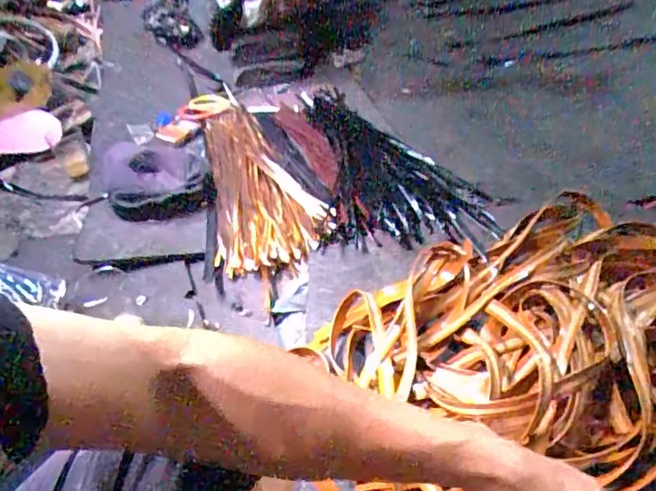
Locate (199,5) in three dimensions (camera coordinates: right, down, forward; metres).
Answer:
(-0.392, -0.731, 1.621)

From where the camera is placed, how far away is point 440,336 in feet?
1.93

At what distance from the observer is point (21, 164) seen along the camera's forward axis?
1.13 metres

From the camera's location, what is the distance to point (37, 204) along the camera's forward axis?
103.6 cm

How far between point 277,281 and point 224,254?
10.3 centimetres

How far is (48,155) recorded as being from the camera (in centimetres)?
112.9

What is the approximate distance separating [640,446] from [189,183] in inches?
33.08

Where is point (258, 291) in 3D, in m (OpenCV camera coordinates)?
(-0.103, 0.069, 0.783)

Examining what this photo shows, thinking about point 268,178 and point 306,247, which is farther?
point 268,178

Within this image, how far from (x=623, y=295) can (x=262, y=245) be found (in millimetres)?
496

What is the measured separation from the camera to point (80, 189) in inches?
42.08

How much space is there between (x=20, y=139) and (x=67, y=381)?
105.1 centimetres

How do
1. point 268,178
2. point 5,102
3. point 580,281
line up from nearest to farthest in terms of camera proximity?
point 580,281
point 268,178
point 5,102

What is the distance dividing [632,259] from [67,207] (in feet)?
3.11

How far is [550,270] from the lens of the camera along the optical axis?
578 mm

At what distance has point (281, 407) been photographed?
322mm

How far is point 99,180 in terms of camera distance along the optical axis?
1.06 m

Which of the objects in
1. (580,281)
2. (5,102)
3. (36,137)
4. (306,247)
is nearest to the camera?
(580,281)

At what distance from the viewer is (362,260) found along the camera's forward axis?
0.76 meters

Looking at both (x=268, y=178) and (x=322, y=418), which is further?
(x=268, y=178)

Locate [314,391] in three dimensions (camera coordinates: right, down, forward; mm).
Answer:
(-8, 93, 333)

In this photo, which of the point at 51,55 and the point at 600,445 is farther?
the point at 51,55

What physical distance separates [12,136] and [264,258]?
28.95 inches
